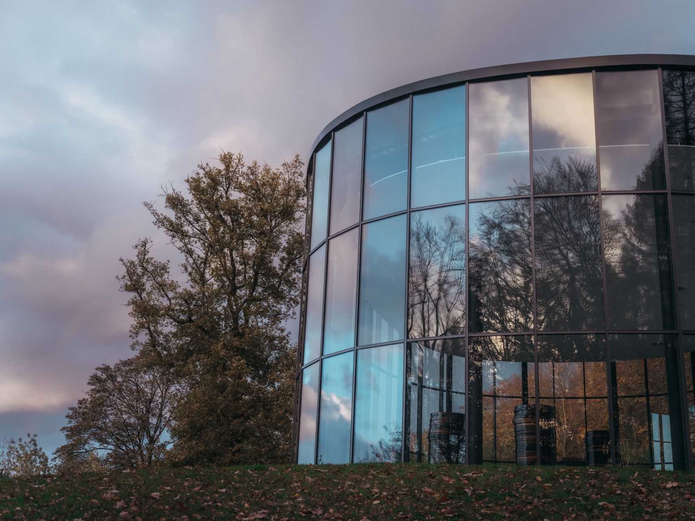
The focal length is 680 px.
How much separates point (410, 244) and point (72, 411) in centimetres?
2258

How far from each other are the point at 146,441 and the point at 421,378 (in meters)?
20.6

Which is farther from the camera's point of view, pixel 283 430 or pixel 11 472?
pixel 11 472

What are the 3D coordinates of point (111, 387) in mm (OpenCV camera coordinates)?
(-10807, 5833, 31246)

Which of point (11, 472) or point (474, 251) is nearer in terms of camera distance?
point (474, 251)

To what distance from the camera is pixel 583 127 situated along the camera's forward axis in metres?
13.7

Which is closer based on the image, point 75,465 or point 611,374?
point 611,374

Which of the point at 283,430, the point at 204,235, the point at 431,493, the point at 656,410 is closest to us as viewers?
the point at 431,493

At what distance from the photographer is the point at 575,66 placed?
45.8 feet

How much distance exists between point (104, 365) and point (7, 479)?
792 inches

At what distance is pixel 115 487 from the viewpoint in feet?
33.8

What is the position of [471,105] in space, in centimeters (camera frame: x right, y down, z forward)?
(268, -336, 1456)

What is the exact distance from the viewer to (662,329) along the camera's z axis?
12.4m

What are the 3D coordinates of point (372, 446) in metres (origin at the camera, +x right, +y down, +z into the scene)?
(0.50, 3.72, 13.54)

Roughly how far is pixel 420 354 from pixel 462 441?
6.25 feet

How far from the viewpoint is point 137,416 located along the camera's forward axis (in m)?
29.7

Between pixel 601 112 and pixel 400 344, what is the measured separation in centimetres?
630

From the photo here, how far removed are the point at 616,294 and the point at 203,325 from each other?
53.2 ft

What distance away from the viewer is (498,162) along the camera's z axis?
45.9 feet

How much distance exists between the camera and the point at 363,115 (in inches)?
638

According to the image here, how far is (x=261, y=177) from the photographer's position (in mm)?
26923

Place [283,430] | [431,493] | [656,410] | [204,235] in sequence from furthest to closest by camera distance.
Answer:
[204,235] → [283,430] → [656,410] → [431,493]

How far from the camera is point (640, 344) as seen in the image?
490 inches
